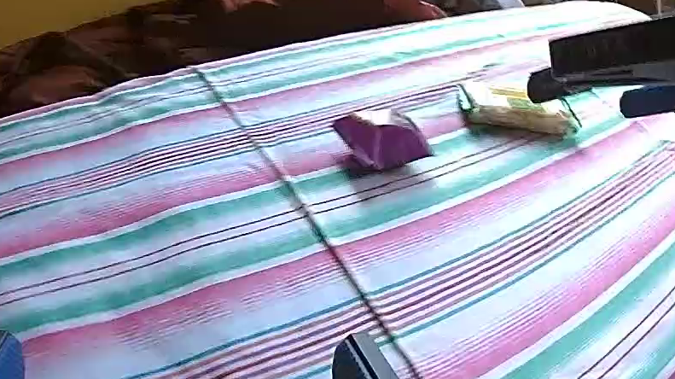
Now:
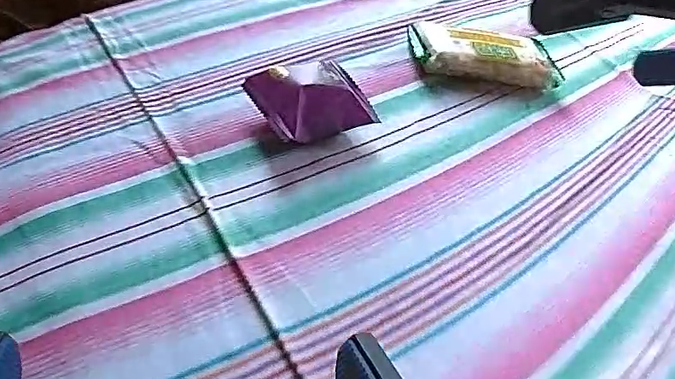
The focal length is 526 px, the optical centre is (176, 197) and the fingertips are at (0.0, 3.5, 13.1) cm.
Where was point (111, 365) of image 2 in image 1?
[243, 314]
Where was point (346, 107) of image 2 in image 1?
[411, 144]
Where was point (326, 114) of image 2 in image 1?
[397, 148]
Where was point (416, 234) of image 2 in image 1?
[465, 235]
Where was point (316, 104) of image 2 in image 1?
[389, 140]
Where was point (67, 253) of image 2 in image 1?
[202, 239]
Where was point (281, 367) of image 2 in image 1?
[368, 317]
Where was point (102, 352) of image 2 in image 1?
[235, 305]
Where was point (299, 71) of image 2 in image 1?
[375, 115]
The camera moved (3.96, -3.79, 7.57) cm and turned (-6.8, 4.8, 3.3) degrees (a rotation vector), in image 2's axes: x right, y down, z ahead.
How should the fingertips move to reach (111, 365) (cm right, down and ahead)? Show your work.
Match in image 1: (243, 314)
Lens distortion: small
Without the rotation = (243, 314) rotated by (6.8, -4.8, -3.3) degrees = (202, 247)
Disparity in y = 247 - 365 = -118 px
Pixels from centre = 247 - 197 = 50 px
Depth = (focal length * move down - pixels from centre * move ahead) / disparity = (526 * (-3.79) - 50 * 7.57) / (-118) = (-1993.54 - 378.5) / (-118) = -2372.04 / (-118) = 20.1 cm
Right of the camera ≈ -2.6 cm
Down from the camera ≈ 6.7 cm
Offset = (right, down, depth) - fingertips = (-2.6, 6.7, 20.1) - (0.0, 3.5, 13.1) = (-2.6, 3.2, 7.0) cm
Between the fingers? no
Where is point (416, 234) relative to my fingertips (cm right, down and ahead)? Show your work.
Match in image 1: (465, 235)
Lens distortion: noticeable, but triangulation still works here
Without the rotation = (465, 235) rotated by (6.8, -4.8, -3.3) degrees = (410, 157)
Disparity in y = 157 - 234 = -77 px
Pixels from centre = 157 - 197 = -40 px
Depth = (focal length * move down - pixels from centre * move ahead) / disparity = (526 * (-3.79) - (-40) * 7.57) / (-77) = (-1993.54 - (-302.8)) / (-77) = -1690.74 / (-77) = 22.0 cm
Right of the camera ≈ 10.9 cm
Down from the camera ≈ 1.7 cm
Offset = (right, down, depth) - fingertips = (10.9, 1.7, 22.0) - (0.0, 3.5, 13.1) = (10.9, -1.8, 8.9) cm
Between the fingers? no
